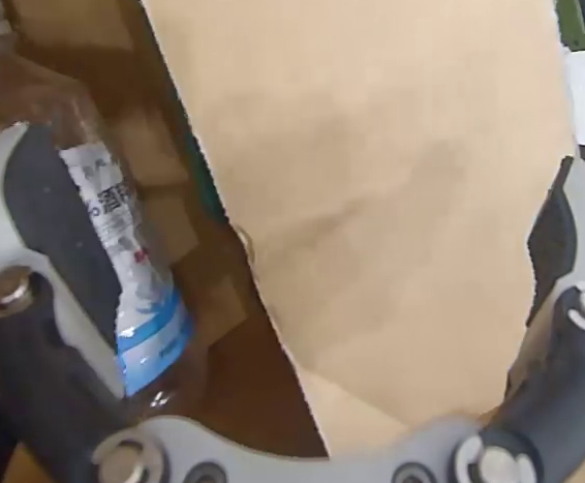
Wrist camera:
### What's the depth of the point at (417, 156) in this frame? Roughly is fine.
14 cm.

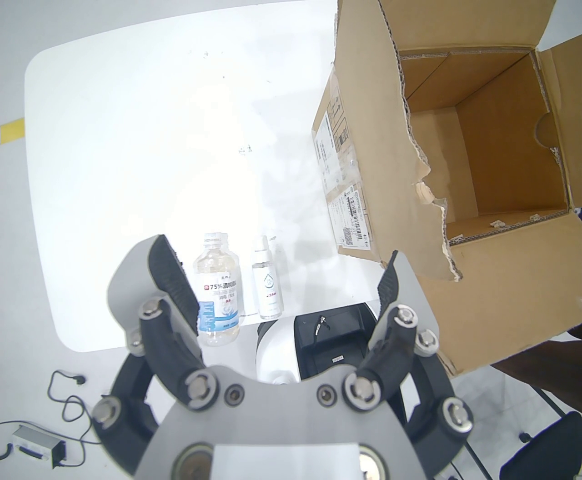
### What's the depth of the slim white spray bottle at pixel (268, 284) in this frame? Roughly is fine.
36 cm.

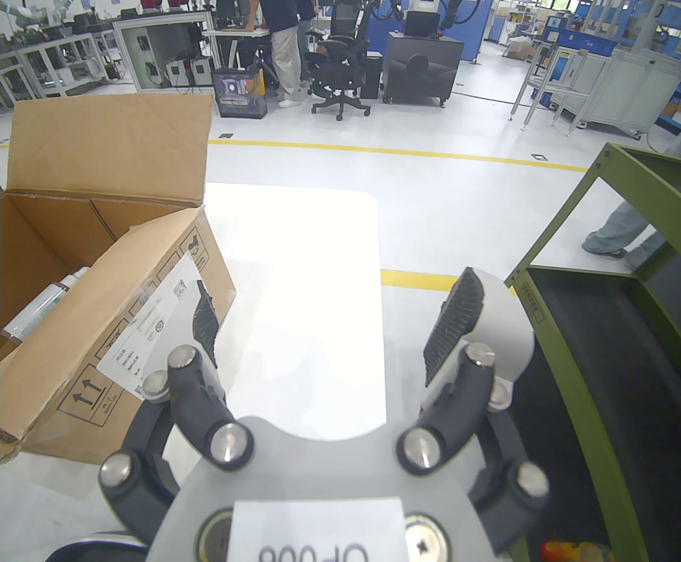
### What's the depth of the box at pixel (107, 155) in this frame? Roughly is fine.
27 cm.

